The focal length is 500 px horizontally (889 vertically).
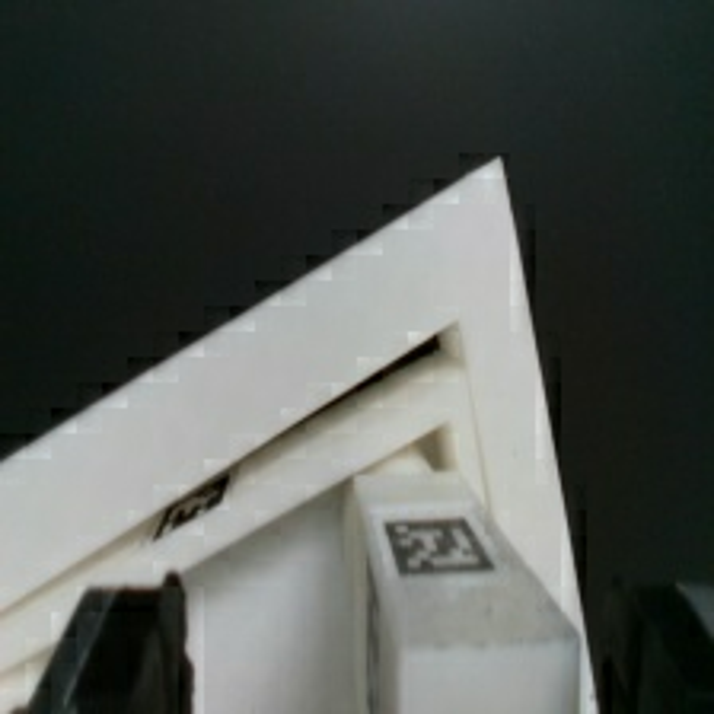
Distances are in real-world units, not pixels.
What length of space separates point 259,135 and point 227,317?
0.113ft

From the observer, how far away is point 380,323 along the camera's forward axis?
14.0cm

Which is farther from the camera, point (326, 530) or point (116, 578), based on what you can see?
point (326, 530)

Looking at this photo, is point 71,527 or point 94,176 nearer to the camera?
point 71,527

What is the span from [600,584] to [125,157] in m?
0.18

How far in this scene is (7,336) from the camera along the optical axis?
0.15 meters

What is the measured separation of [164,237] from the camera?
0.523 ft

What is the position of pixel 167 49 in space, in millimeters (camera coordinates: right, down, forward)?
(-60, -53, 157)

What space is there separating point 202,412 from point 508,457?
0.283ft

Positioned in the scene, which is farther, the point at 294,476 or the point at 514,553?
the point at 294,476

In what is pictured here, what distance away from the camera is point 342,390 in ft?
0.46

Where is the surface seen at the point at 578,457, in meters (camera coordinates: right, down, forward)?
(0.077, 0.021, 0.180)

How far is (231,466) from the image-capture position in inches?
5.68

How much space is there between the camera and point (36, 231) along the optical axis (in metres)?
0.15

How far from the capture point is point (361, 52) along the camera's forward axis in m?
0.16

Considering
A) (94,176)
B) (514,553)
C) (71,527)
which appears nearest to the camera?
(514,553)

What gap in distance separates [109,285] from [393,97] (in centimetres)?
9.6

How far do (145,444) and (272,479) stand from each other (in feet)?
0.11

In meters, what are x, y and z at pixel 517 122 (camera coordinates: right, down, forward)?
(0.053, -0.044, 0.171)

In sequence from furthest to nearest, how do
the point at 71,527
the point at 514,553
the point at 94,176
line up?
1. the point at 94,176
2. the point at 71,527
3. the point at 514,553

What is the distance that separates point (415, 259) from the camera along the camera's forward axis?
0.14 metres

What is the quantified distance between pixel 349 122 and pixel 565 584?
105 mm

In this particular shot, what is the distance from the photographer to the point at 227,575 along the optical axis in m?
0.16
